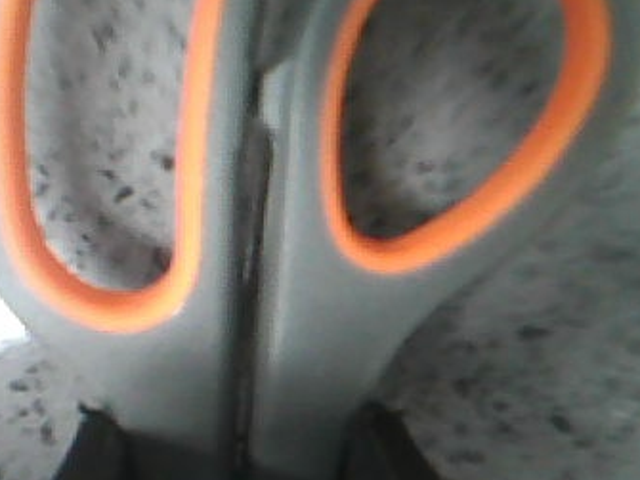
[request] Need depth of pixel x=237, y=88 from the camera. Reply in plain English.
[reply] Depth: 12.2 cm.
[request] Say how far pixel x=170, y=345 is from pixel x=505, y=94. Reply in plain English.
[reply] Just about 5.9 cm.
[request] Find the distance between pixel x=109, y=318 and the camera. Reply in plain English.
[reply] That's 12.1 cm.
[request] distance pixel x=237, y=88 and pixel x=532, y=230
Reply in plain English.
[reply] I'd say 4.7 cm.
